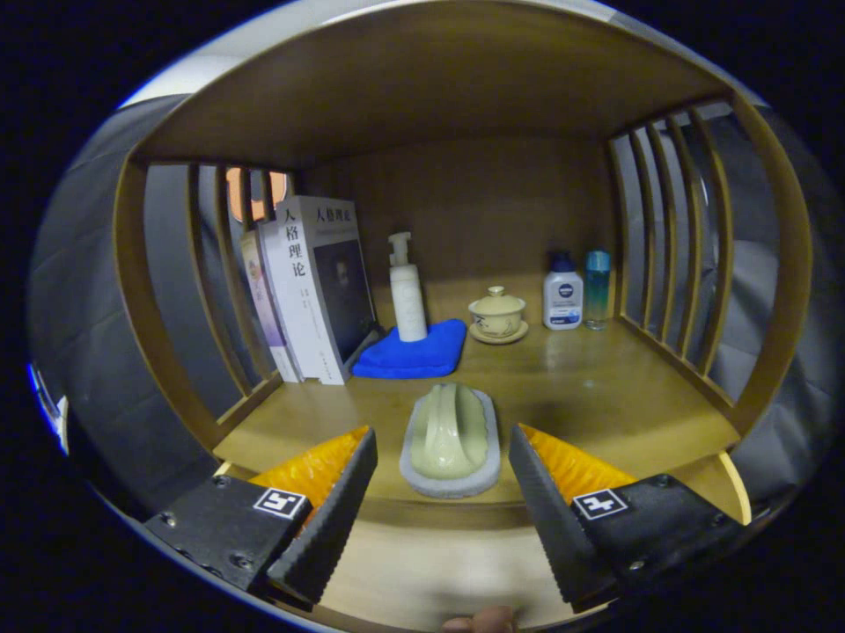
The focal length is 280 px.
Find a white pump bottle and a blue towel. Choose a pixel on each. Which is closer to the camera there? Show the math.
White pump bottle: pixel (404, 271), depth ≈ 40.7 cm
Blue towel: pixel (424, 359), depth ≈ 35.0 cm
Compare the depths: 35.0 < 40.7
Closer to the camera: blue towel
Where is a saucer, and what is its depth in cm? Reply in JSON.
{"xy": [518, 335], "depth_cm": 39.3}
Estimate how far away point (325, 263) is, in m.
0.314
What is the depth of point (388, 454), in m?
0.215
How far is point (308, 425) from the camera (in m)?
0.254
